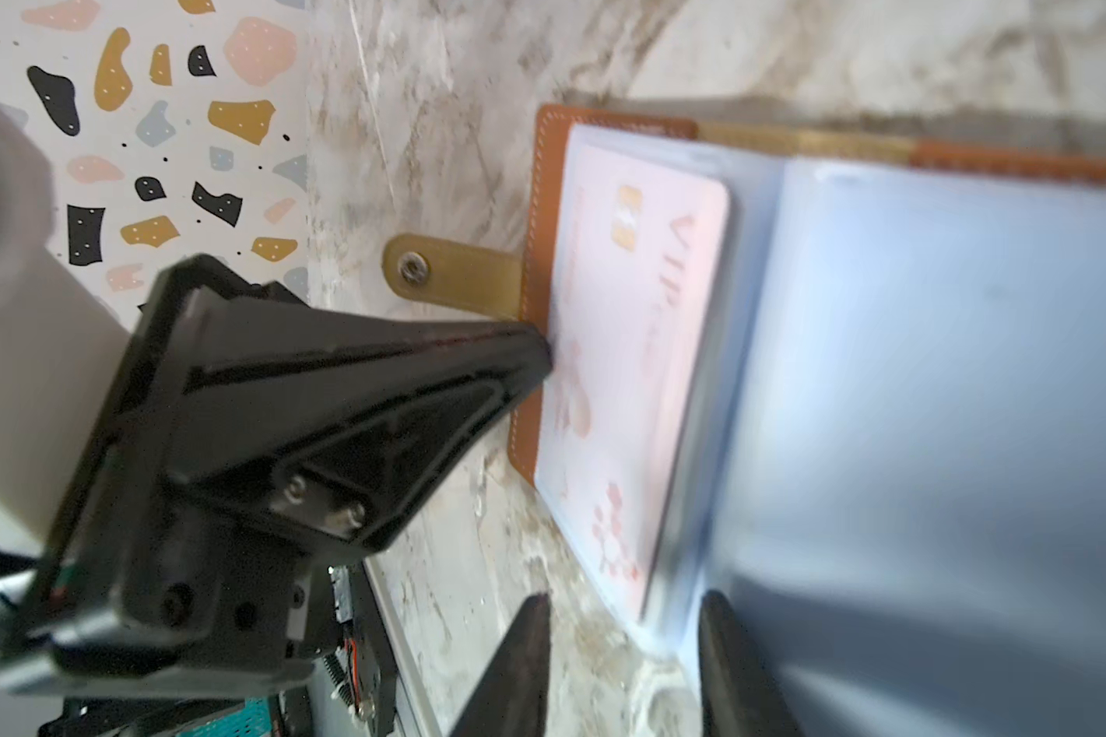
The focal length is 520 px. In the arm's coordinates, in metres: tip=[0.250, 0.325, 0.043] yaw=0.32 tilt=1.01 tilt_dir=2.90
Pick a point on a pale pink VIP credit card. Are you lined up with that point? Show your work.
Pale pink VIP credit card: pixel (640, 313)
Where the gripper would land if lowered straight down: (666, 600)
Gap right in the image ≈ -0.005 m
Gap up in the image ≈ 0.052 m
Image right, in the arm's axes = (cos(yaw), sin(yaw)) = (cos(0.32), sin(0.32)) = (0.949, 0.315)
Image up, in the arm's axes = (-sin(yaw), cos(yaw)) = (-0.315, 0.949)
Move = gap right · image right + gap up · image up = -0.005 · (0.949, 0.315) + 0.052 · (-0.315, 0.949) = (-0.021, 0.048) m
New position = tip + move = (0.250, 0.325) + (-0.021, 0.048) = (0.229, 0.373) m
Distance to move = √((-0.021)² + 0.048²) = 0.052 m
Lined up (within 0.02 m)? 0.052 ≥ 0.02, so no
